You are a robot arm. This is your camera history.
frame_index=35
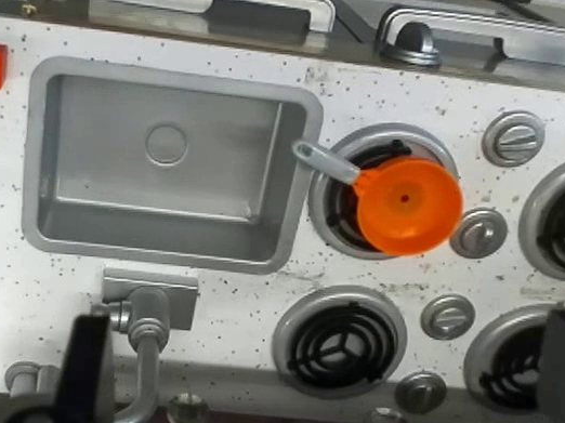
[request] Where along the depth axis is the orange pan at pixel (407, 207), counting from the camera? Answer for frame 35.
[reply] 697 mm.
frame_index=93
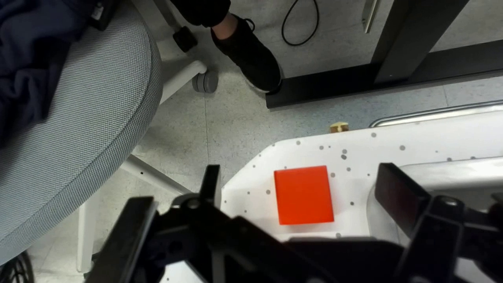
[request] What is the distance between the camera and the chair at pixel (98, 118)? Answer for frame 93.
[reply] 357 mm.
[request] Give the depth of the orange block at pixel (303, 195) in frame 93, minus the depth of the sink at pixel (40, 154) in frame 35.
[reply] -550 mm.
